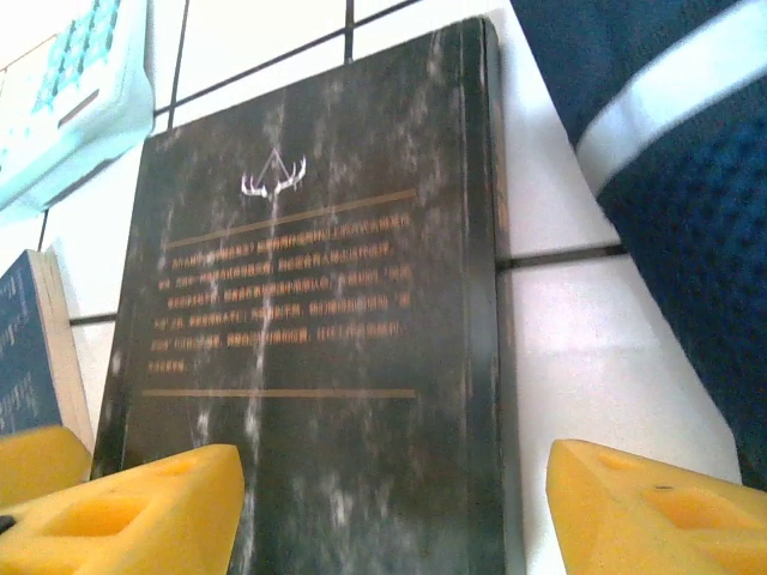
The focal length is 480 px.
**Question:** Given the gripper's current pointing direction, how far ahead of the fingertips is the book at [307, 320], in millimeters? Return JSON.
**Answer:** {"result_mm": 49}

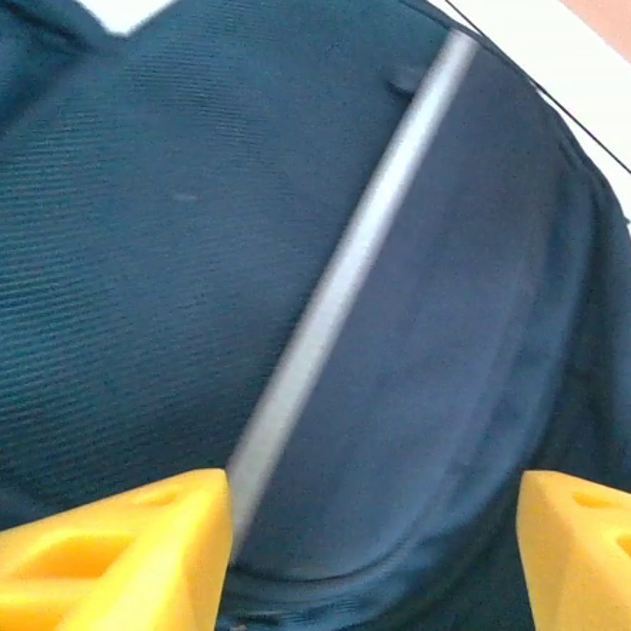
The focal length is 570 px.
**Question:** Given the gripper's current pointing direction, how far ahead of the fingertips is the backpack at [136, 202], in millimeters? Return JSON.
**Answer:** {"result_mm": 87}

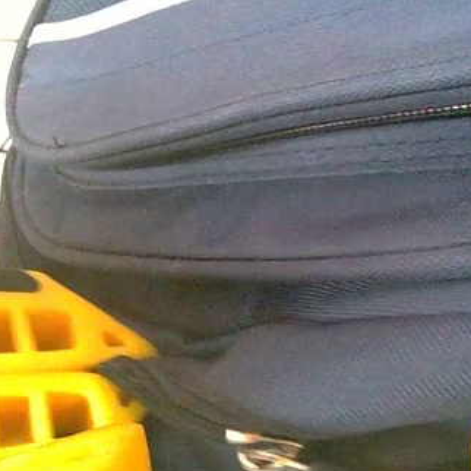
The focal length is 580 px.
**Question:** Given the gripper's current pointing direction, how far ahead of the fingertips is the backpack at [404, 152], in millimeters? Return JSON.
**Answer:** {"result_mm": 45}

